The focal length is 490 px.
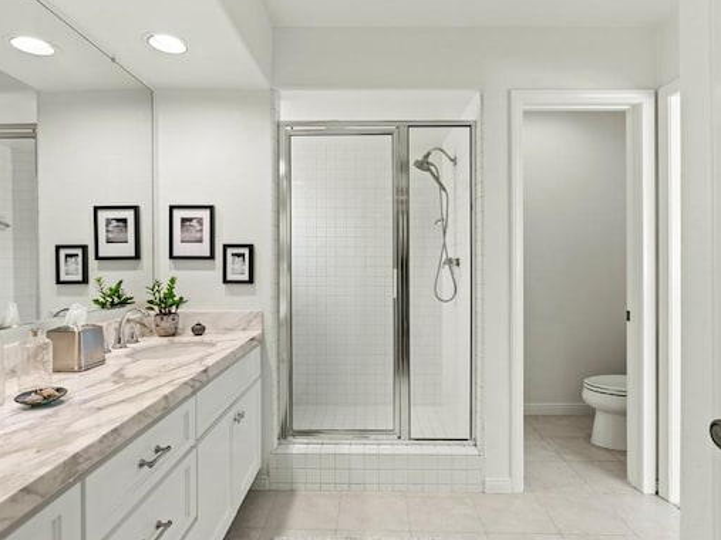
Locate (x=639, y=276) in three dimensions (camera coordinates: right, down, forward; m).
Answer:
(1.49, 0.03, 2.62)

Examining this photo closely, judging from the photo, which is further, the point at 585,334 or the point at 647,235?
the point at 585,334

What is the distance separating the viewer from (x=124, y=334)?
2.28 meters

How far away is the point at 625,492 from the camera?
2643mm

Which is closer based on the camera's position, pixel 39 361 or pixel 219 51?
pixel 39 361

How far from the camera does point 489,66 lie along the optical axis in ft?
8.68

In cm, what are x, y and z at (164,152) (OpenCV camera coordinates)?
(-107, -64, 266)

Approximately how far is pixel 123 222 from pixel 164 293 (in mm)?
421

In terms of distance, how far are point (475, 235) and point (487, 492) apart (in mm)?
1378

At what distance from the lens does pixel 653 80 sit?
262 centimetres

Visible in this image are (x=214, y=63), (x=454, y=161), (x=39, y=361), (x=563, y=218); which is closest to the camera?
(x=39, y=361)

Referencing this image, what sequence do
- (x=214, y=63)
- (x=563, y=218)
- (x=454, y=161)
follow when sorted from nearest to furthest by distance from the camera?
(x=214, y=63)
(x=454, y=161)
(x=563, y=218)

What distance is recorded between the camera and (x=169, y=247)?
2.67 metres

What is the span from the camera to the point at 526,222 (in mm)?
3895

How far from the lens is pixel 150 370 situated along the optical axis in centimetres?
175

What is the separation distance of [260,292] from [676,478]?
93.6 inches

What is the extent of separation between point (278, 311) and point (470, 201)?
48.8 inches

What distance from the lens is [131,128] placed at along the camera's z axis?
8.15 feet

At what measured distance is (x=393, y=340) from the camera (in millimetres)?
2855

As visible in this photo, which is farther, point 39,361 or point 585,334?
point 585,334

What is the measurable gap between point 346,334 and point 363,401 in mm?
401

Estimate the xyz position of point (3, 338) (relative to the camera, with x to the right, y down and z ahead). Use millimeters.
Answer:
(-1215, 234, 1677)

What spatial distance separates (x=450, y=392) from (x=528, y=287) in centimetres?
147
